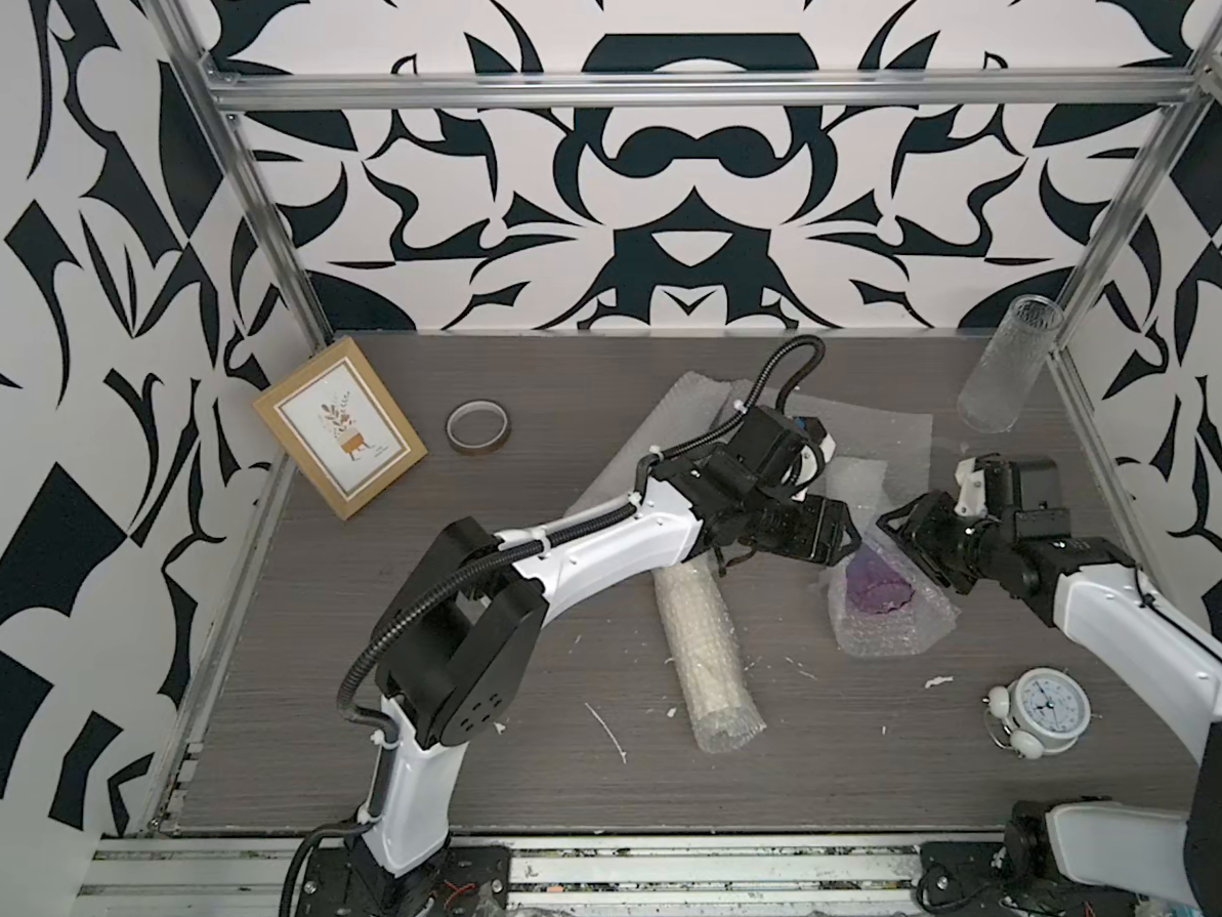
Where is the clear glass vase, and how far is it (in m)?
(996, 388), 1.090 m
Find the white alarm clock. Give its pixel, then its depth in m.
(1044, 711), 0.826 m
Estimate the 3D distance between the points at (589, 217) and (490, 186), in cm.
14.3
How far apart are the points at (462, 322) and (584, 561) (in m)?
0.795
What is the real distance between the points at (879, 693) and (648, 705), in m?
0.263
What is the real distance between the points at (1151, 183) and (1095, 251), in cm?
12.4
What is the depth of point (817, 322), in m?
1.262
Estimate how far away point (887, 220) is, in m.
1.118
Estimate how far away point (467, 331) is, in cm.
126.1
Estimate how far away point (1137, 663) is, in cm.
53.7
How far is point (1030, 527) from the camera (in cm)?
68.7
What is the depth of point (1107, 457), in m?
1.147
